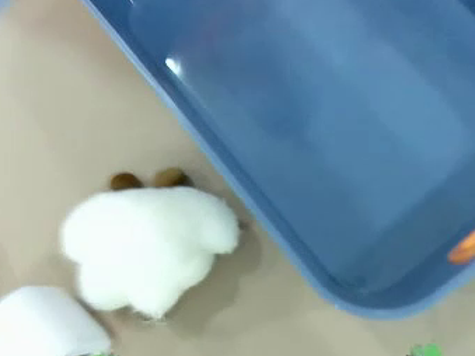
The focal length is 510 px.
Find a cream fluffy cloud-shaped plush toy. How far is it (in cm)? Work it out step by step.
Position in the image: (145, 244)
Endpoints: (148, 188), (153, 317)
Size in the image = √((153 - 148)² + (317 - 188)²) = 129 px
Actual size ≈ 7.4 cm
Depth = focal length × actual size / size in the image = 510 × 7.4 / 129 = 29.3 cm
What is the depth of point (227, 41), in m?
0.32
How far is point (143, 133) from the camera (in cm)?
32.7
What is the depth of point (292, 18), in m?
0.32
